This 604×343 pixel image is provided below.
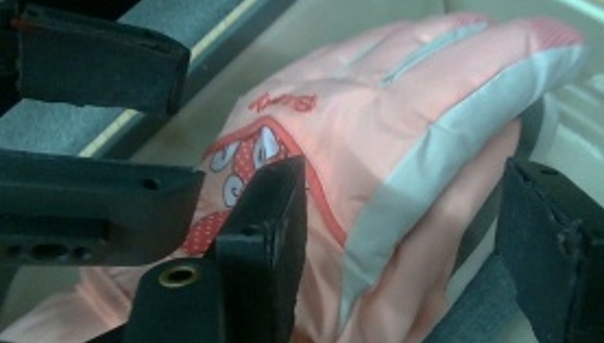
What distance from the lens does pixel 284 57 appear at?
213 millimetres

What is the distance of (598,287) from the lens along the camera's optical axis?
0.067 m

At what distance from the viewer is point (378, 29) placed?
17.1cm

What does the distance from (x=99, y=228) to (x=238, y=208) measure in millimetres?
27

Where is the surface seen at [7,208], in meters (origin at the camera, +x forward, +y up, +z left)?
(0.090, -0.007, 0.052)

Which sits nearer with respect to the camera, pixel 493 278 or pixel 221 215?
pixel 221 215

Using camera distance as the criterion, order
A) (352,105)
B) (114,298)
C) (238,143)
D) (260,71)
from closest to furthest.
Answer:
(114,298) → (352,105) → (238,143) → (260,71)

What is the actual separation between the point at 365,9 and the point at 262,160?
117 mm

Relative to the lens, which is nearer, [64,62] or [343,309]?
[343,309]

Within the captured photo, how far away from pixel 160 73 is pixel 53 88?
0.092 ft

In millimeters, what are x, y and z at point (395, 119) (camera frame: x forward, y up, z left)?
(120, 13, -24)

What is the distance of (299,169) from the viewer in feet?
0.320

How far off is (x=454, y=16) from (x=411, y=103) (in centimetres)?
5.3

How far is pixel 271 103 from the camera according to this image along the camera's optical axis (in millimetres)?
147

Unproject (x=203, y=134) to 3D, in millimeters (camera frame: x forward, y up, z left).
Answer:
(211, 16, 42)

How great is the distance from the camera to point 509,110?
0.402ft

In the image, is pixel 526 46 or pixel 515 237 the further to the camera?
pixel 526 46

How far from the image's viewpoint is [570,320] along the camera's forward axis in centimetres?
7.0

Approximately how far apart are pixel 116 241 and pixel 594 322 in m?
0.081

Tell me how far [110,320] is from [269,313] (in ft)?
0.158

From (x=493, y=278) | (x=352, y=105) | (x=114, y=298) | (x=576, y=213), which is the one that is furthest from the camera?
(x=493, y=278)

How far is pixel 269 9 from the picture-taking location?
0.644 feet

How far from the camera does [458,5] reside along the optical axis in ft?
0.774
